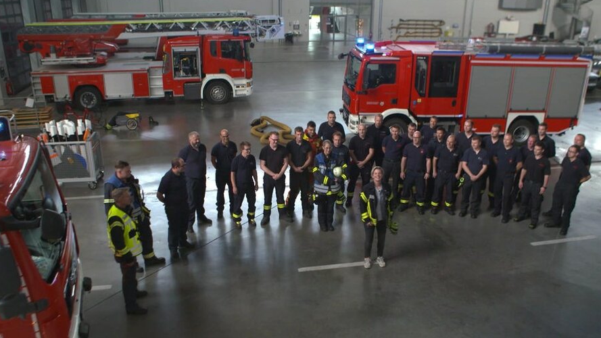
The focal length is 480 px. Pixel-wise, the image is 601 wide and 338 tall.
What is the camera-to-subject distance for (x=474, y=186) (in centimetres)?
838

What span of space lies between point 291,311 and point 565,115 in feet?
30.8

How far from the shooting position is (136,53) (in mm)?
19226

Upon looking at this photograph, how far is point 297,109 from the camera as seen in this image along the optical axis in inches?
631

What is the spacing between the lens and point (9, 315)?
3345 millimetres

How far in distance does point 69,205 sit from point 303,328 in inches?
217

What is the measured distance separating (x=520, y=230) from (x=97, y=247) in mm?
6852

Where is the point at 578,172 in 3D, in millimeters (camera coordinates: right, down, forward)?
(4371, 59, 7589)

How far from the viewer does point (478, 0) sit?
32.0 m

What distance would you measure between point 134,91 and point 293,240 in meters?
10.3

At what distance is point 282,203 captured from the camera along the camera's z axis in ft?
27.3

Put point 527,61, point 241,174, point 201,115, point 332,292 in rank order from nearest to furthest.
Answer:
point 332,292
point 241,174
point 527,61
point 201,115

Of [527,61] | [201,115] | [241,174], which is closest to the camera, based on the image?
[241,174]

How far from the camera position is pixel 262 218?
842 cm

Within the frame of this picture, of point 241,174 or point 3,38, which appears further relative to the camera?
point 3,38

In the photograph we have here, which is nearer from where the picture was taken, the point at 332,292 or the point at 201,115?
the point at 332,292

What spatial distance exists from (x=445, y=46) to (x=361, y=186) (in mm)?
4444

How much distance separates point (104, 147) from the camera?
12.3 m

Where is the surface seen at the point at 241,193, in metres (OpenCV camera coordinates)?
(-0.96, 0.40, 7.83)

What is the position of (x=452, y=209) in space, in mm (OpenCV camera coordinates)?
(2743, 738, 8706)

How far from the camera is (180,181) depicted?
6.63 metres

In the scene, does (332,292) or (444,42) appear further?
(444,42)

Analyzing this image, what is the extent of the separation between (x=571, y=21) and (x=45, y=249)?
3573cm
